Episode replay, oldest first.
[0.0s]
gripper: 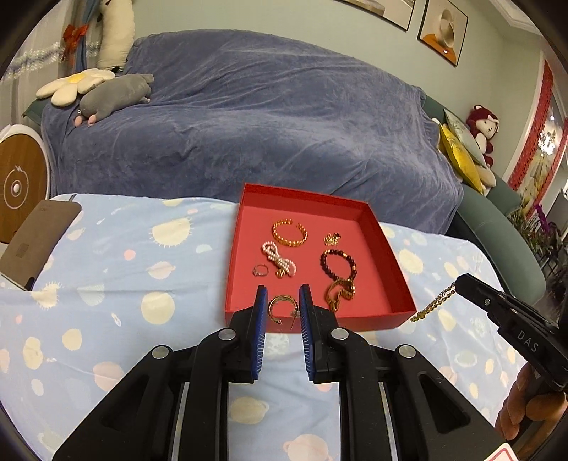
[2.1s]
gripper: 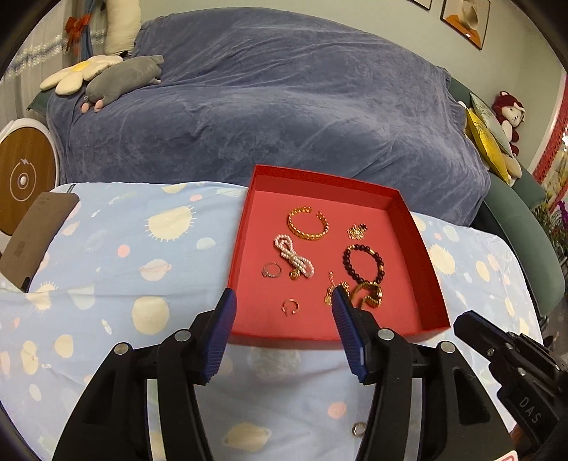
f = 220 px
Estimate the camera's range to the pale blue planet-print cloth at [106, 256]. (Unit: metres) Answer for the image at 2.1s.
0.218
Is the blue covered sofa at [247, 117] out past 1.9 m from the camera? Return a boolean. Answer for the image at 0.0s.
False
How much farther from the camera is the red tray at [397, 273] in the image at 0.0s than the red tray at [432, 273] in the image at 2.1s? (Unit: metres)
0.067
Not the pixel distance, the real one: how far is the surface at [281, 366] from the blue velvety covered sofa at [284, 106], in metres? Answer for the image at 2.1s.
0.743
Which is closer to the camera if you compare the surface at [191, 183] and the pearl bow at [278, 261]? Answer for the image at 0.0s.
pearl bow at [278, 261]
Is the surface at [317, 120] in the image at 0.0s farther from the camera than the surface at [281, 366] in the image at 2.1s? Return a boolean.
True
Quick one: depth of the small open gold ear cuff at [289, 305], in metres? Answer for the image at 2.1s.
0.231
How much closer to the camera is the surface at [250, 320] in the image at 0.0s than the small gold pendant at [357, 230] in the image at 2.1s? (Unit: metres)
0.231
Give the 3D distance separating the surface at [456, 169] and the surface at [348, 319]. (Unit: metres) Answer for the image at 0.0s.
1.403
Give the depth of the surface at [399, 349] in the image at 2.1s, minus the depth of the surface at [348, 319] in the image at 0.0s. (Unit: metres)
-0.160
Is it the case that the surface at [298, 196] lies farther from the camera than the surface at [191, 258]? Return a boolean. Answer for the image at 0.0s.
True
